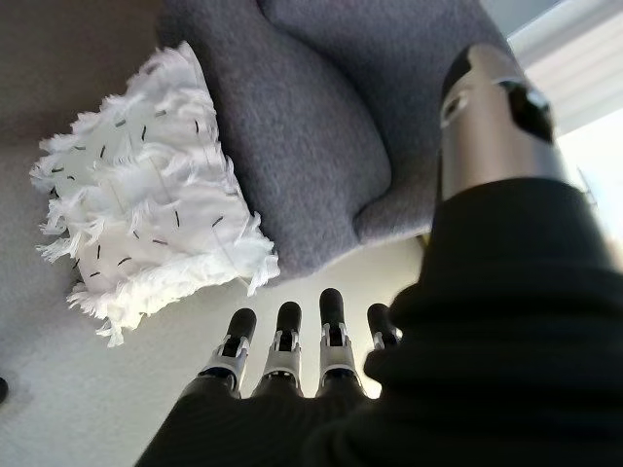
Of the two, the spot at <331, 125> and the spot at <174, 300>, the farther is the spot at <331, 125>.
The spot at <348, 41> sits 846 millimetres from the camera.
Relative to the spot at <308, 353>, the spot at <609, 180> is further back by 587 millimetres.
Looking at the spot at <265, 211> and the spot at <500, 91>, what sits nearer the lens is the spot at <500, 91>.
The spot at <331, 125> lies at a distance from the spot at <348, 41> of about 313 millimetres.
